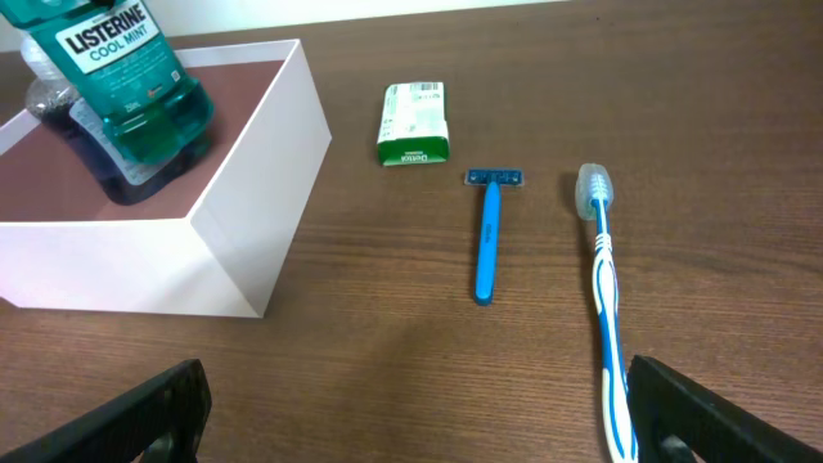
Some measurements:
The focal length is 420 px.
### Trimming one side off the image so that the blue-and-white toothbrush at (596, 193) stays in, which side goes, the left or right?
Left.

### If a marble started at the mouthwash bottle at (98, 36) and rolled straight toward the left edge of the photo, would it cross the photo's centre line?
No.

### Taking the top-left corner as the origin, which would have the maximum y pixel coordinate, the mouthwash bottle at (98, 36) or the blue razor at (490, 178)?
The blue razor.

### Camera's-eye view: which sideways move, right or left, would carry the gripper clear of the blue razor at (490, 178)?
Left.

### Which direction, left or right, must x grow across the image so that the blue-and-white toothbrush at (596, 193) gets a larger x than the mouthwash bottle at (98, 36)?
Right.

